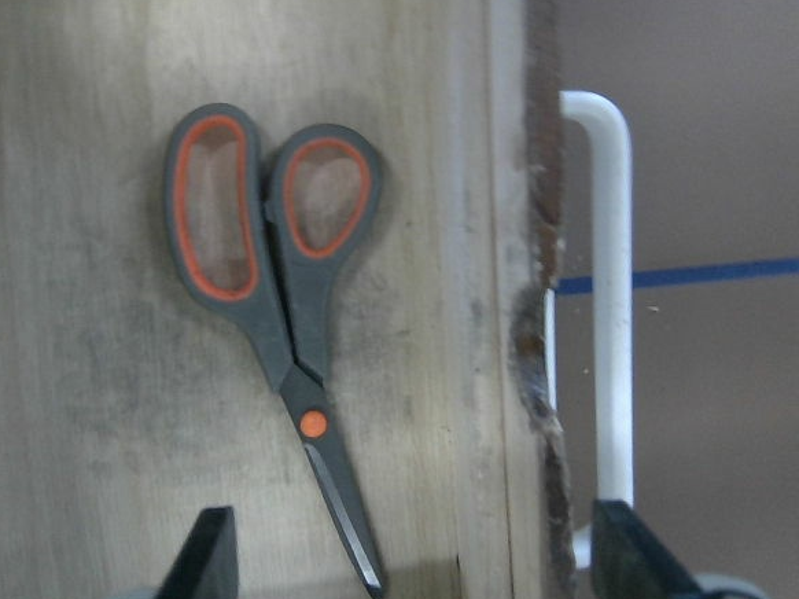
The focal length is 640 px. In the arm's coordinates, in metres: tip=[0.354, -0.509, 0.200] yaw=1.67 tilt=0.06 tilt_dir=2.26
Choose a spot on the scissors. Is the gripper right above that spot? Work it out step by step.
Scissors: at (275, 298)
Going straight down, the gripper lands at: (383, 422)
Offset right in the picture ≈ -0.039 m
Offset up in the picture ≈ 0.051 m
Picture right, in the arm's axes = (cos(yaw), sin(yaw)) = (cos(1.67), sin(1.67)) = (-0.099, 0.995)
Picture up, in the arm's axes = (-sin(yaw), cos(yaw)) = (-0.995, -0.099)
Move = offset right · picture right + offset up · picture up = -0.039 · (-0.099, 0.995) + 0.051 · (-0.995, -0.099) = (-0.047, -0.044) m
Target = tip + move = (0.354, -0.509) + (-0.047, -0.044) = (0.307, -0.553) m
Distance to move = √((-0.047)² + (-0.044)²) = 0.064 m
Lined up (within 0.02 m)? 0.064 ≥ 0.02, so no
